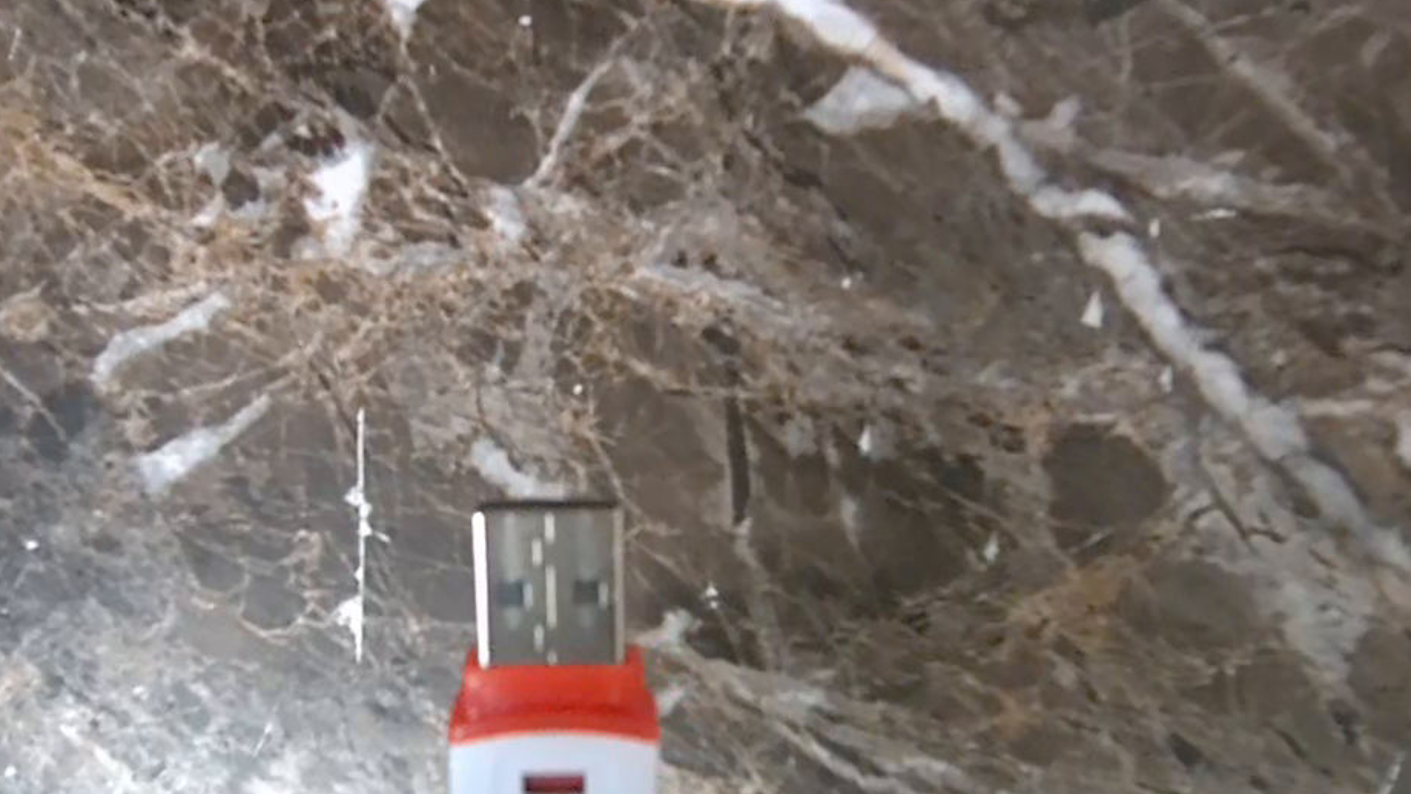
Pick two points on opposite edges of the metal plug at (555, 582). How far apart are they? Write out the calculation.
Physical size ≈ 1.2 cm
Edge pixels: (477, 585), (620, 580)
Size in pixels = √((620 - 477)² + (585 - 580)²) = 143 px
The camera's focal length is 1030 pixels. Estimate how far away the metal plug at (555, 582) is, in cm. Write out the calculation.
Distance = focal length × physical size / size in pixels = 1030 × 1.2 / 143 = 8.6 cm
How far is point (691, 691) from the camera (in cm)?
14.9
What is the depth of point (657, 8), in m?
0.145
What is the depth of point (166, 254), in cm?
15.6
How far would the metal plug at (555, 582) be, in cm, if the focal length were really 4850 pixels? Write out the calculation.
Distance = focal length × physical size / size in pixels = 4850 × 1.2 / 143 = 40.7 cm
